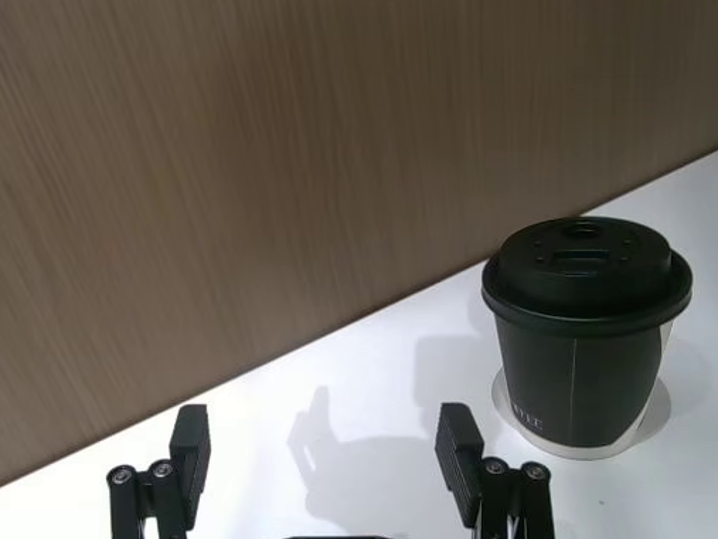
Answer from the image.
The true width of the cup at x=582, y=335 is nine centimetres.
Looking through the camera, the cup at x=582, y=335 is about twenty-three centimetres away.
